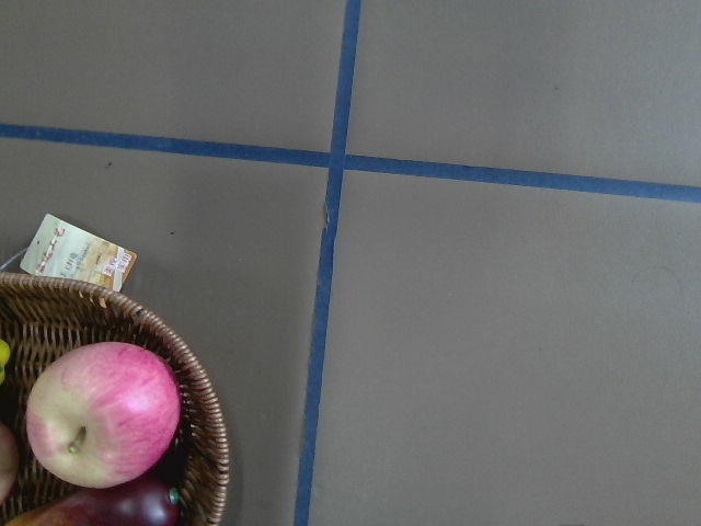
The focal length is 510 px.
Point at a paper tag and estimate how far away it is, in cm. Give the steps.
Pixel: (79, 252)
Edges: (32, 240), (124, 283)
Apparent size = √((124 − 32)² + (283 − 240)²) = 102 px
Physical size ≈ 7.3 cm
Depth = focal length × physical size / apparent size = 510 × 7.3 / 102 = 36.5 cm
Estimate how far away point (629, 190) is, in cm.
33.4
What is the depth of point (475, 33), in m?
0.336
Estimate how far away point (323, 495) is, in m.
0.354
